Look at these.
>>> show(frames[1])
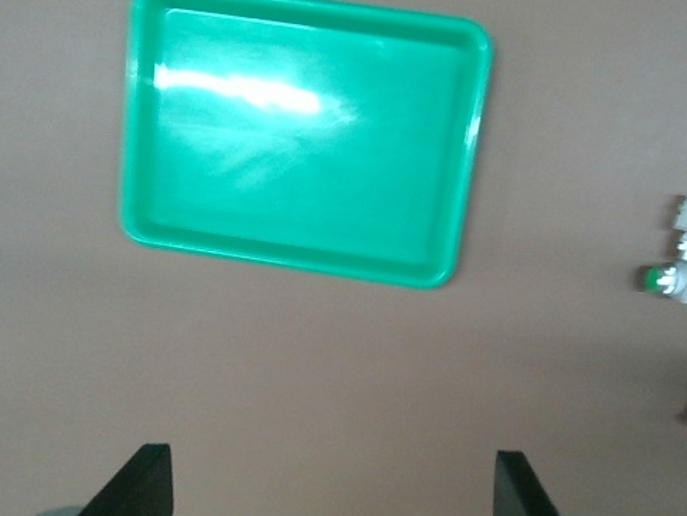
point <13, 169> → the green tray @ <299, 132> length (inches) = 11.9
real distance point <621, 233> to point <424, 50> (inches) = 10.4
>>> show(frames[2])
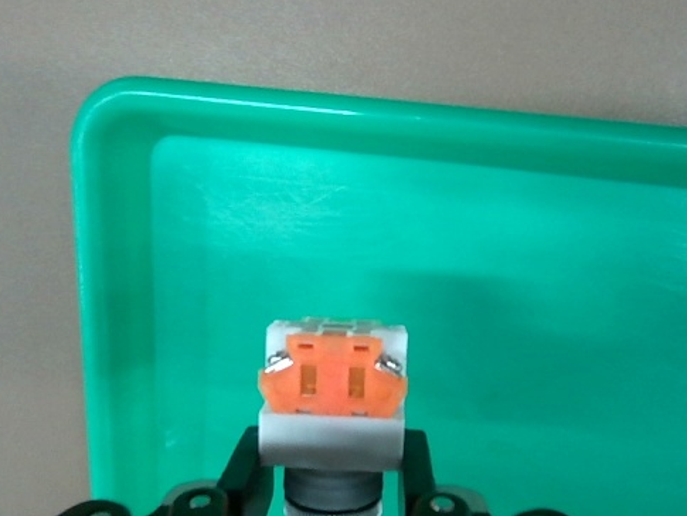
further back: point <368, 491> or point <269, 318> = point <269, 318>
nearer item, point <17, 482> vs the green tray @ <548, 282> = green tray @ <548, 282>
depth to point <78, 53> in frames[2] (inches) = 9.0
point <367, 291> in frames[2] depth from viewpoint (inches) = 9.1
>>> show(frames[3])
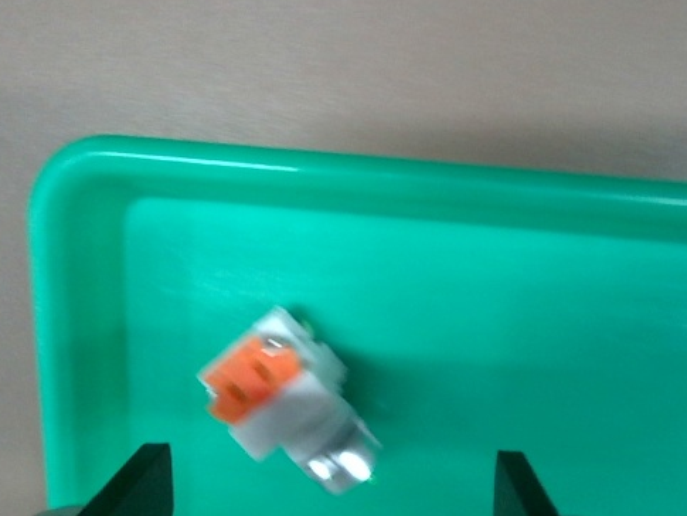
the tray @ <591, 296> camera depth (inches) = 7.5
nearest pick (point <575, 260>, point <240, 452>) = point <575, 260>
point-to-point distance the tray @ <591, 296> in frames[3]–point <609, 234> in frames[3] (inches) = 0.9
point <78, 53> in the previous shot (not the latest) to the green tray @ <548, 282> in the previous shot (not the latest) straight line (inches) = 8.4
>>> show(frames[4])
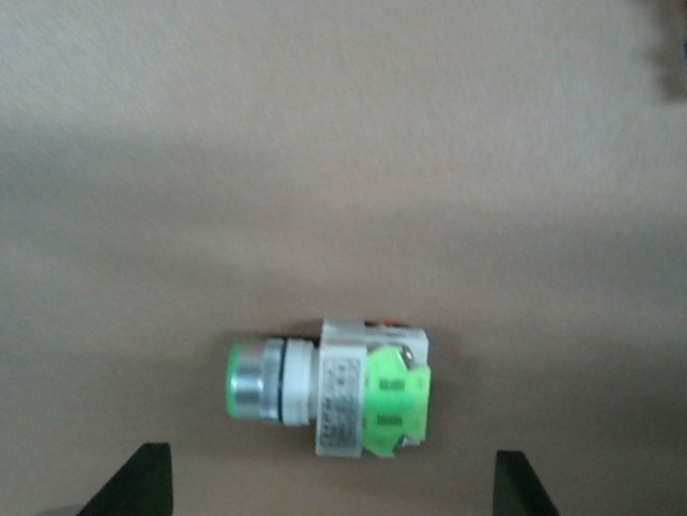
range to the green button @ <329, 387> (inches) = 6.5
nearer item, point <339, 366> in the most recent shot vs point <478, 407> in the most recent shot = point <339, 366> in the most recent shot
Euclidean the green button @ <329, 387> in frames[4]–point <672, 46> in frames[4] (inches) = 6.1
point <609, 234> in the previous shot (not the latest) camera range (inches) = 7.2
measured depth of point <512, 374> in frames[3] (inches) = 7.8
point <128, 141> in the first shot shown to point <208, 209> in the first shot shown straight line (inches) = 3.9
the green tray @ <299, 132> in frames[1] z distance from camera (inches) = 21.6
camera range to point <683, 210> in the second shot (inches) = 7.9
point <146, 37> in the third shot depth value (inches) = 7.5
